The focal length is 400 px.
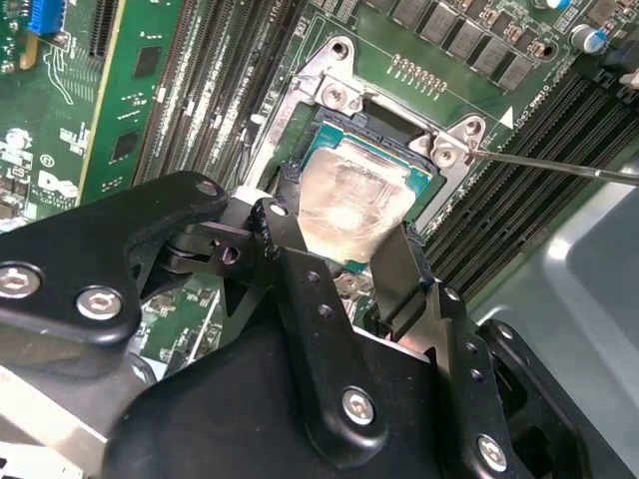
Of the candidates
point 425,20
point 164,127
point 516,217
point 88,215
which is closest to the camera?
point 88,215

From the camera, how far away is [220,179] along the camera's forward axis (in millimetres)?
156

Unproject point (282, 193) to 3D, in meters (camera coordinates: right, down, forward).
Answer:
(-0.011, -0.014, 0.127)

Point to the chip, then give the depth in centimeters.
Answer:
(349, 195), 14.3 centimeters

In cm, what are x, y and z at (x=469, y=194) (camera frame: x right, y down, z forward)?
(6.2, -1.8, 16.0)

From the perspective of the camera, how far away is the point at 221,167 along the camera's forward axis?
153 millimetres

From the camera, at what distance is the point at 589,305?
5.82 inches

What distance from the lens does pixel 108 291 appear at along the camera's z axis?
0.063 meters

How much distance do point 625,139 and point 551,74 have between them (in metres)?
0.041

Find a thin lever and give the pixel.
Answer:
(559, 168)

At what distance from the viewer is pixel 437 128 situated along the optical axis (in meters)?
0.141

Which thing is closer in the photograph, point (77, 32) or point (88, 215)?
point (88, 215)

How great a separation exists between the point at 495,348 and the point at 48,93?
16.8cm

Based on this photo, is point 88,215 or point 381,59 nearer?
point 88,215

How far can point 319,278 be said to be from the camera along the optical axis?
0.087 metres

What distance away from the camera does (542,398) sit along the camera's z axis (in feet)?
0.305

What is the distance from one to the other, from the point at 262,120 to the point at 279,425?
11.0cm

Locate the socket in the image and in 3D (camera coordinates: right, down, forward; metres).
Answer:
(389, 119), at (0.026, -0.042, 0.141)

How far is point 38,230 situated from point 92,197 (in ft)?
0.232

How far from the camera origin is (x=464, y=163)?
5.90 inches
